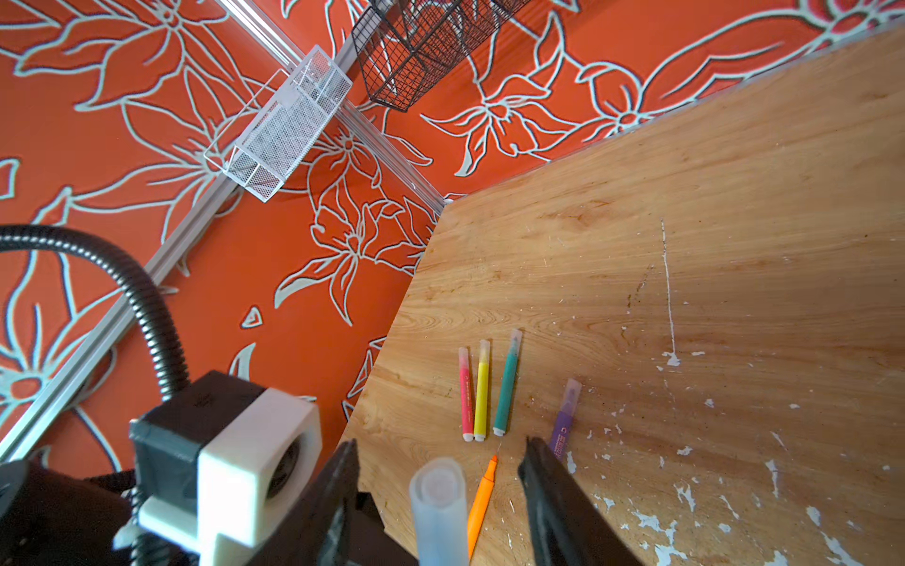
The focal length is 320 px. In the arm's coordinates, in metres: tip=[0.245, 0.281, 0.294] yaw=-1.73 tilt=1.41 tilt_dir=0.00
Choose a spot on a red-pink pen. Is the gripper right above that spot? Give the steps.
Red-pink pen: pixel (465, 392)
Where the gripper would land: (443, 457)
Error right in the picture ≈ -0.201 m, ignoring height (the point only appears right of the landing spot because of the viewpoint)
Error up in the picture ≈ 0.214 m
Picture right, in the arm's axes = (cos(yaw), sin(yaw)) = (cos(-1.73), sin(-1.73)) = (-0.159, -0.987)
Picture up, in the arm's axes = (-sin(yaw), cos(yaw)) = (0.987, -0.159)
Move = error right × picture right + error up × picture up = -0.201 × (-0.159, -0.987) + 0.214 × (0.987, -0.159) = (0.243, 0.164) m
New position = tip + move = (0.245, 0.281) + (0.243, 0.164) = (0.488, 0.445) m
Distance to move = √(0.243² + 0.164²) = 0.293 m
Lined up (within 0.02 m)? 0.293 ≥ 0.02, so no
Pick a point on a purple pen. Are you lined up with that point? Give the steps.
Purple pen: pixel (566, 416)
Where the gripper would land: (443, 457)
Error right in the picture ≈ -0.068 m, ignoring height (the point only appears right of the landing spot because of the viewpoint)
Error up in the picture ≈ 0.131 m
Picture right, in the arm's axes = (cos(yaw), sin(yaw)) = (cos(-1.73), sin(-1.73)) = (-0.159, -0.987)
Picture up, in the arm's axes = (-sin(yaw), cos(yaw)) = (0.987, -0.159)
Move = error right × picture right + error up × picture up = -0.068 × (-0.159, -0.987) + 0.131 × (0.987, -0.159) = (0.140, 0.046) m
New position = tip + move = (0.245, 0.281) + (0.140, 0.046) = (0.385, 0.327) m
Distance to move = √(0.140² + 0.046²) = 0.147 m
Lined up (within 0.02 m)? 0.147 ≥ 0.02, so no
